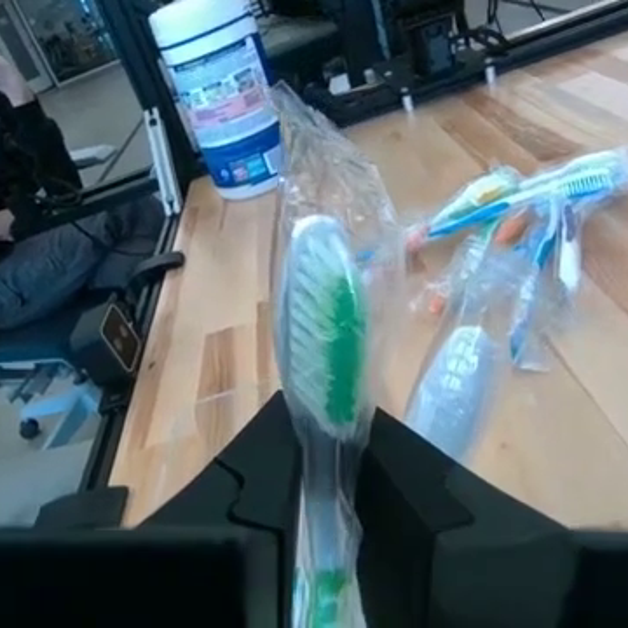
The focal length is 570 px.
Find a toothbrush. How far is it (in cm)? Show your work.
Position in the image: (307, 368)
Opposite edges: (293, 422), (368, 421)
Size in pixels = √((368 − 293)² + (422 − 421)²) = 75 px
Physical size ≈ 1.2 cm
Depth = focal length × physical size ÷ size in pixels = 570 × 1.2 ÷ 75 = 9.1 cm
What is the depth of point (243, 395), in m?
0.376
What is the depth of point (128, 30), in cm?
69.1
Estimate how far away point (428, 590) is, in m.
0.061
